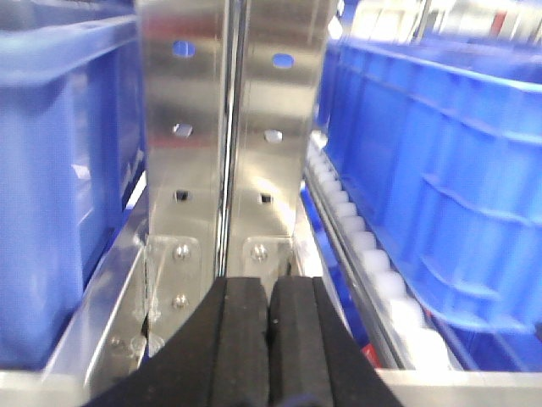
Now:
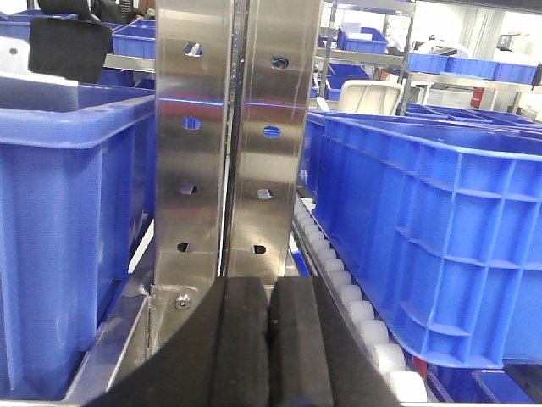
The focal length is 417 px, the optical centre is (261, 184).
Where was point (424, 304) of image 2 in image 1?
[450, 261]
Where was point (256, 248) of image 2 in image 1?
[263, 196]
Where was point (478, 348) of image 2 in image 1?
[505, 306]
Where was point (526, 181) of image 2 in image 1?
out of view
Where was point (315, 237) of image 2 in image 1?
[326, 178]
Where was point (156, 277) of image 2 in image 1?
[151, 227]
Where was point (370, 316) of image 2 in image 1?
[385, 267]
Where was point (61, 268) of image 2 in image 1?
[30, 225]
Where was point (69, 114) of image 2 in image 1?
[20, 35]
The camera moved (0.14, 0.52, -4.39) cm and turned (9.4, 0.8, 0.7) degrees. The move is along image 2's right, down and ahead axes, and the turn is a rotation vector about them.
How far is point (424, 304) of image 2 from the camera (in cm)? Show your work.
In image 1: (450, 261)
Lens distortion: small
Corrected for the turn = (450, 261) rotated by (-9.4, -0.8, -0.7) degrees = (453, 331)
Shift in x = 453 − 424 = 29 px
Pixels from centre = 453 − 261 = 192 px
Depth = (focal length × move right − pixels from centre × move ahead) / shift = (417 × 0.14 − 192 × (-4.39)) / 29 = (58.38 − (-842.88)) / 29 = 901.26 / 29 = 31.1 cm
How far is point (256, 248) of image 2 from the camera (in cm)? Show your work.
In image 1: (263, 196)
Lens distortion: small
Corrected for the turn = (263, 196) rotated by (-9.4, -0.8, -0.7) degrees = (258, 265)
Shift in y = 265 − 248 = 17 px
Pixels from centre = 265 − 184 = 81 px
Depth = (focal length × move down − pixels from centre × move ahead) / shift = (417 × 0.52 − 81 × (-4.39)) / 17 = (216.84 − (-355.59)) / 17 = 572.43 / 17 = 33.7 cm
